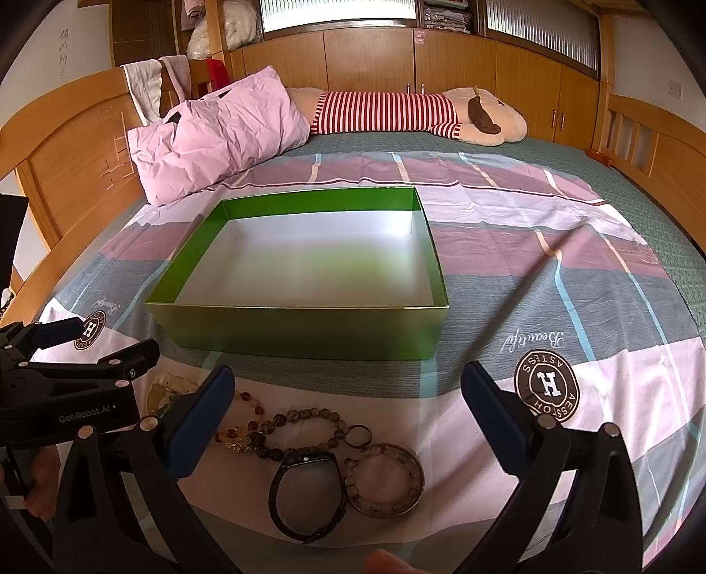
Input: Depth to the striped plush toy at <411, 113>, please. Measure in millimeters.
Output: 814 mm.
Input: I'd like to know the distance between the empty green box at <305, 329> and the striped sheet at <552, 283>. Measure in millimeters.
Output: 304 mm.
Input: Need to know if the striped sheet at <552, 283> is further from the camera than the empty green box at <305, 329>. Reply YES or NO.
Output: YES.
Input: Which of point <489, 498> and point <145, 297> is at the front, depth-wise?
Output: Point <489, 498>.
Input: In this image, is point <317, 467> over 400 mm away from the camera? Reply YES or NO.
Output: NO.
